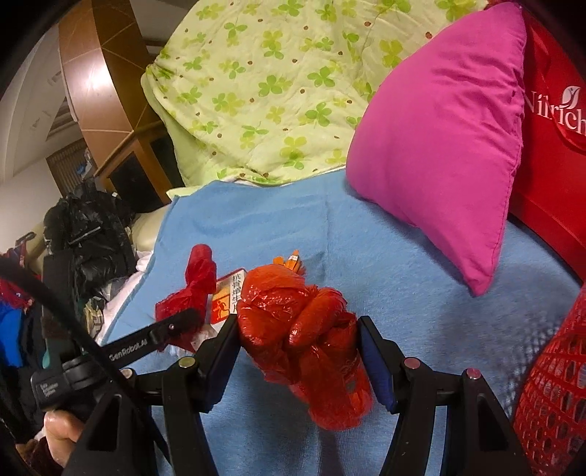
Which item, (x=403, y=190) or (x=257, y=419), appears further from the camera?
(x=403, y=190)

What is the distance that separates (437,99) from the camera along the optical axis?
0.158 metres

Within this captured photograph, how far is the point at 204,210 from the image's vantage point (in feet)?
1.843

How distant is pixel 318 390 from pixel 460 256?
0.188 metres

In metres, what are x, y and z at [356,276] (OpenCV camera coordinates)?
(0.070, 0.022, 0.257)

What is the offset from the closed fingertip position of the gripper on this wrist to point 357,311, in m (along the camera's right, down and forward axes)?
(0.062, 0.019, 0.092)

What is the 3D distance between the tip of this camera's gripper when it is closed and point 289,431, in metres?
0.113

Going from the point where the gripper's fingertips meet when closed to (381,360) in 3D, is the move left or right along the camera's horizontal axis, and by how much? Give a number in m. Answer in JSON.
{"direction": "right", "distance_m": 0.032}

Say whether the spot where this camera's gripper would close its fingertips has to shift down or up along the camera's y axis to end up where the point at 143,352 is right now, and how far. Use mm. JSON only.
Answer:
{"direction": "down", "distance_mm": 28}

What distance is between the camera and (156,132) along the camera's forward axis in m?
0.771

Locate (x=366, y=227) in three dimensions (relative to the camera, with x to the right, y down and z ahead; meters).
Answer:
(0.102, -0.045, 0.319)

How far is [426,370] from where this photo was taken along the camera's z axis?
0.063m

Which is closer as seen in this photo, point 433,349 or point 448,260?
point 433,349

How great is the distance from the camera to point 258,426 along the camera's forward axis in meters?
0.160

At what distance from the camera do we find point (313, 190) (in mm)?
509

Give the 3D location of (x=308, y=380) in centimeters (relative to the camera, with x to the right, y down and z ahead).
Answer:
(0.6, 5.8, 9.4)

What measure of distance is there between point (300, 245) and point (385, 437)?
285 mm

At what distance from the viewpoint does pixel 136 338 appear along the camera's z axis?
115 millimetres

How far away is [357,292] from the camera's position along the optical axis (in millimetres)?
239

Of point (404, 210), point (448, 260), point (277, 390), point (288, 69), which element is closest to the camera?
point (277, 390)

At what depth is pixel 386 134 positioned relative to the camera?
0.244m

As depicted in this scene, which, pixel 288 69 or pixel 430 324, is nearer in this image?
pixel 430 324

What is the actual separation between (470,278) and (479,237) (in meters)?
0.042

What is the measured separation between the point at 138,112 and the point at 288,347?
3.774ft

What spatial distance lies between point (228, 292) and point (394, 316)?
184 mm

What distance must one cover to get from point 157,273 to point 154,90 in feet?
2.845

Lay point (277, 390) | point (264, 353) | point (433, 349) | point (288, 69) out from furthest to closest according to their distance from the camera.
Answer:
point (288, 69), point (277, 390), point (433, 349), point (264, 353)
